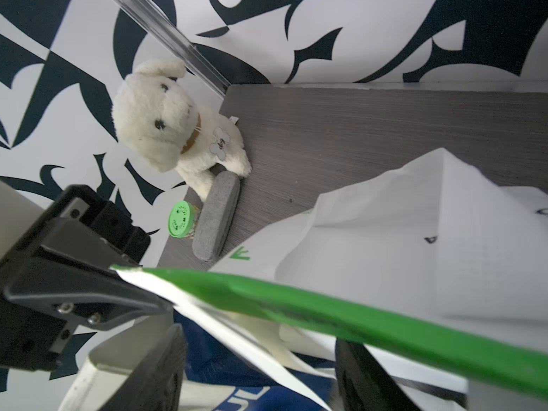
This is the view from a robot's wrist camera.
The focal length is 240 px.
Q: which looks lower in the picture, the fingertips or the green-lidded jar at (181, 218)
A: The fingertips are lower in the picture.
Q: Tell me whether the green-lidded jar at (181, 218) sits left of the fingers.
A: yes
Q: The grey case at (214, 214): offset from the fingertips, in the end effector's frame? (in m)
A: The TCP reaches the grey case at (214, 214) after a tool-frame translation of 0.094 meters to the left, 0.119 meters down and 0.302 meters forward.
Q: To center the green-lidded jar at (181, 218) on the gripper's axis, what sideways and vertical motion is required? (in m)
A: The sideways and vertical offset from the gripper's axis to the green-lidded jar at (181, 218) is 0.166 meters to the left and 0.142 meters down.
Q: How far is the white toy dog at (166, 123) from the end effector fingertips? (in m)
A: The fingertips are 0.310 meters from the white toy dog at (166, 123).
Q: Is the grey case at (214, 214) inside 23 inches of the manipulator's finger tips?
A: yes
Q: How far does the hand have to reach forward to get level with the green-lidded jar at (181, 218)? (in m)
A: Approx. 0.329 meters.
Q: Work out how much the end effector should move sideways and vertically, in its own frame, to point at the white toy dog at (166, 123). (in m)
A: In the gripper's own frame, pointing the fingers straight at the white toy dog at (166, 123) calls for a shift of 0.140 meters to the left and 0.032 meters up.
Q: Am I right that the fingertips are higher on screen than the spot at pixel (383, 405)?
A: Yes.
